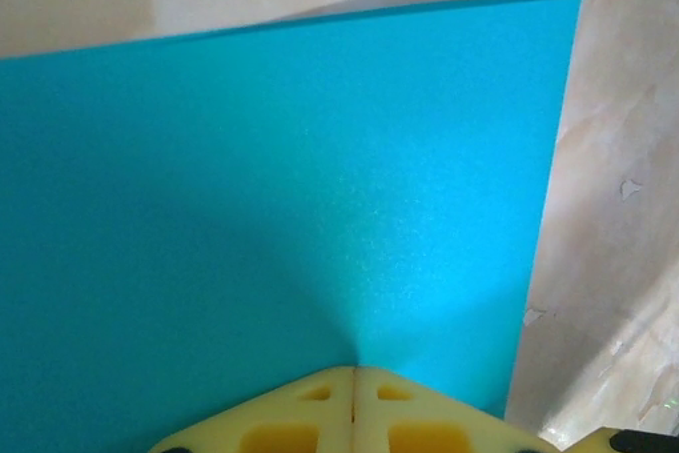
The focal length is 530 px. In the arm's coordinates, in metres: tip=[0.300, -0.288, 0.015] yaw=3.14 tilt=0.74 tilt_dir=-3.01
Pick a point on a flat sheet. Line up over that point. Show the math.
Flat sheet: at (264, 185)
Where the gripper would land: (348, 390)
Gap right in the image ≈ -0.017 m
Gap up in the image ≈ 0.043 m
Image right, in the arm's axes = (cos(yaw), sin(yaw)) = (cos(3.14), sin(3.14)) = (-1.000, 0.002)
Image up, in the arm's axes = (-sin(yaw), cos(yaw)) = (-0.002, -1.000)
Move = gap right × image right + gap up × image up = -0.017 × (-1.000, 0.002) + 0.043 × (-0.002, -1.000) = (0.017, -0.043) m
Goal = tip + move = (0.300, -0.288) + (0.017, -0.043) = (0.317, -0.331) m
Distance to move = √(0.017² + (-0.043)²) = 0.046 m
Lined up before moving (within 0.02 m)? 0.046 ≥ 0.02, so no
